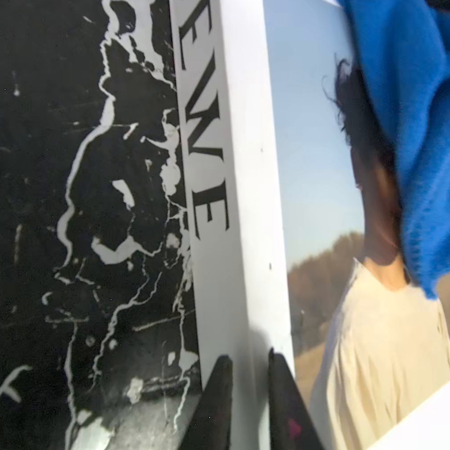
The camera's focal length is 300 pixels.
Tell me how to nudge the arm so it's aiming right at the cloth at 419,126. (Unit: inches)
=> right 2.9, then up 2.2
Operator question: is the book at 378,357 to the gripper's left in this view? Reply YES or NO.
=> NO
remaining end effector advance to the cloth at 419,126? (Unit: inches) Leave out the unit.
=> 2.7
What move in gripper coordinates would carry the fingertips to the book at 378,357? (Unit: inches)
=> right 2.2, then down 1.1, then forward 1.0
